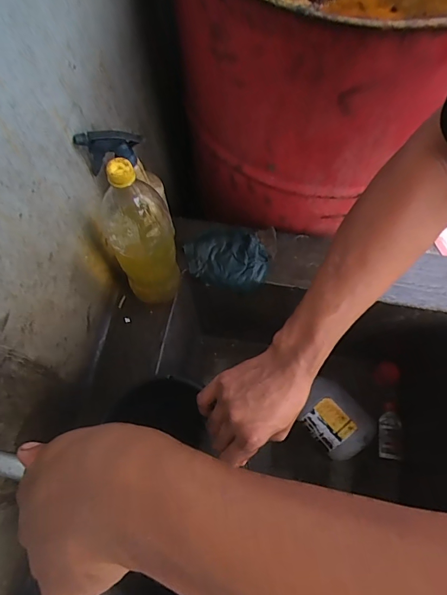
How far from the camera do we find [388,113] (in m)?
0.533

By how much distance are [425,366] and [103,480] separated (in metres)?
1.077

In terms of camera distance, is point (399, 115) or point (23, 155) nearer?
point (23, 155)

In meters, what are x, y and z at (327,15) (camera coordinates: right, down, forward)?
(0.116, -0.314, 0.432)

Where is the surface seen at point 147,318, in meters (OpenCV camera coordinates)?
(-0.146, 0.040, 0.741)

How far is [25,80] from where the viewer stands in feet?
1.321

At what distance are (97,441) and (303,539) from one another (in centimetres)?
10.9

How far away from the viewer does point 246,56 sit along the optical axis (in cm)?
50.1

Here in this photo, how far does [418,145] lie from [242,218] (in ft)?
1.770

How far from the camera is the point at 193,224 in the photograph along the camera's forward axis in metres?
0.785

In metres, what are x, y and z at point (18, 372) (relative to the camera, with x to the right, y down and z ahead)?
(-0.253, 0.093, 0.478)

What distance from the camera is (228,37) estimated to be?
19.66 inches

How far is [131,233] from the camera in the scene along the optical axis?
56.3cm

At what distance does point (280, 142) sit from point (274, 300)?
1.042 feet

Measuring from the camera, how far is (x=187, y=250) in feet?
2.483

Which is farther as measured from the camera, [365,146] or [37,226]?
[365,146]

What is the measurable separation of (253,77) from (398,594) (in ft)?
1.842

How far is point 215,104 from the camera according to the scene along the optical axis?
611 millimetres

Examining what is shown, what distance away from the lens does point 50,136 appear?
45.8 cm

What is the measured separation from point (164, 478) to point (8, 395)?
1.273ft

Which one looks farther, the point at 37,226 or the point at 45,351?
the point at 45,351

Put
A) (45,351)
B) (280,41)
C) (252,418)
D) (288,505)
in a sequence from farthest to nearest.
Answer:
(45,351) > (280,41) > (252,418) > (288,505)

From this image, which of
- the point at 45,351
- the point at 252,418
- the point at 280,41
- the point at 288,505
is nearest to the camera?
the point at 288,505
